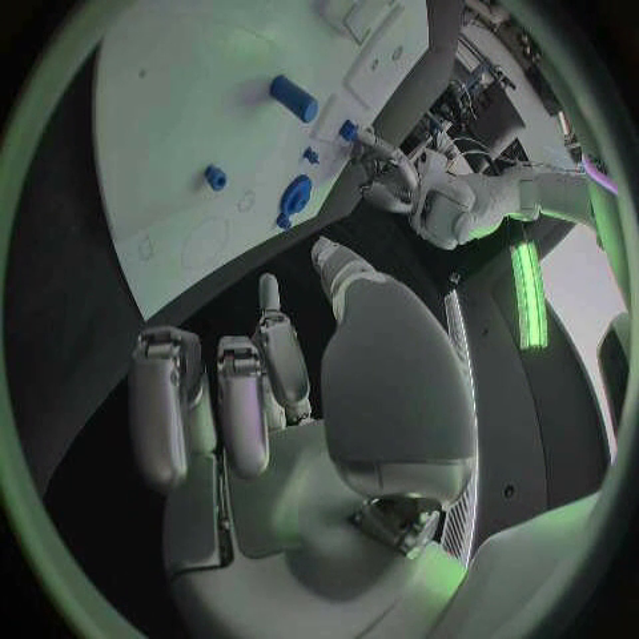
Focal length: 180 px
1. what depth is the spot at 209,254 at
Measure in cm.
19.6 cm
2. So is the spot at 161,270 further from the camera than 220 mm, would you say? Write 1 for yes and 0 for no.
0
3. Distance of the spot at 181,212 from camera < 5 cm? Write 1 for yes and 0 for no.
0
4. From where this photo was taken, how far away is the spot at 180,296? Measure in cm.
20.5 cm
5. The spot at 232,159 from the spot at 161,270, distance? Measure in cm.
11.2 cm
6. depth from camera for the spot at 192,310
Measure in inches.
9.9 in
